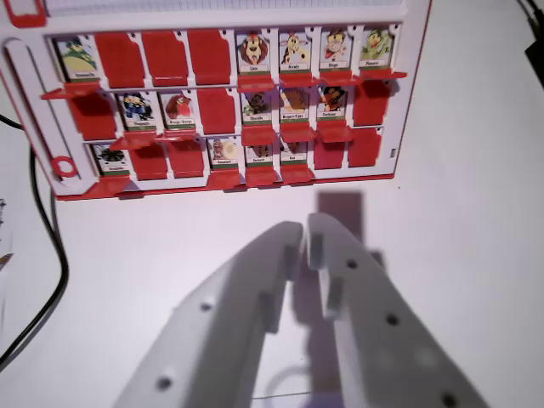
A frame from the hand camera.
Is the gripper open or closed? Closed, or nearly closed.
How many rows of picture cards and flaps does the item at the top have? It has three rows.
Give me the depth of point 167,14. Report lengths in millimetres. Number only. 199
how far away is the red game board near 230,183 from the camera in this shot
Report lengths in millimetres. Number only. 261
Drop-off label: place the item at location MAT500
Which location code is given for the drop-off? The drop-off location code is MAT500.
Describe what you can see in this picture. A red and white board game with three rows of picture cards and red flaps lies on a pale surface, seen from above. Two light grey gripper fingers reach up from the bottom of the view. A black cable runs along the left side.
Depth comparison between point 242,133 and point 438,44: which is farther? point 438,44
how far the red game board near 230,183 from point 529,270
Report lengths in millimetres. Number only. 278
